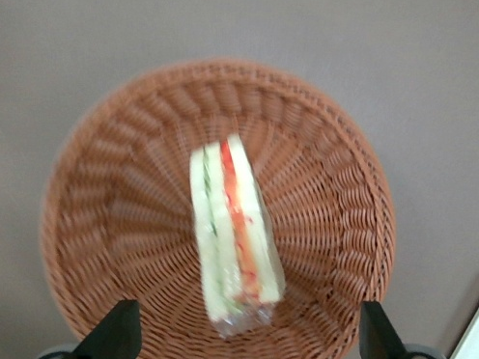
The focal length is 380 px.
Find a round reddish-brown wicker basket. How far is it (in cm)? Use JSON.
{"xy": [118, 234], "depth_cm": 35.0}
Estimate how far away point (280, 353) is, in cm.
34.3
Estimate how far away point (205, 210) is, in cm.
28.1
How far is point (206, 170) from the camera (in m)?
0.305
